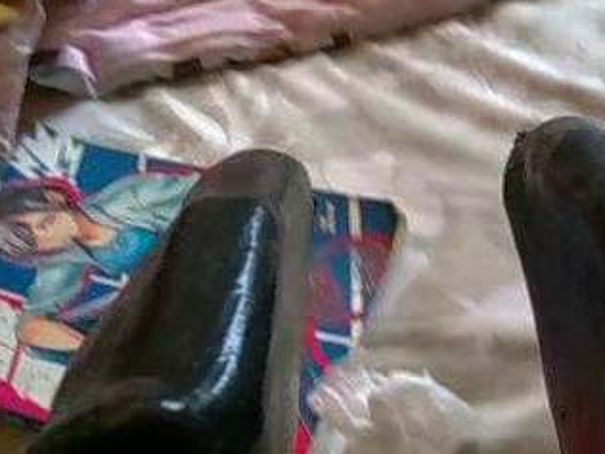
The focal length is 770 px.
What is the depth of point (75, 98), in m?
0.448
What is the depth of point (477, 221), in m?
0.379
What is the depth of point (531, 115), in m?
0.429
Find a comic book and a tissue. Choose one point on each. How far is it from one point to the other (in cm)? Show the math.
Comic book: at (83, 274), depth ≈ 35.7 cm
Tissue: at (385, 424), depth ≈ 29.6 cm
Offset across the image ≈ 15.3 cm
Depth offset = 35.7 - 29.6 = 6.1 cm
Straight-line distance = √(offset across the image² + depth offset²) = √(15.3² + 6.1²) = 16.5 cm
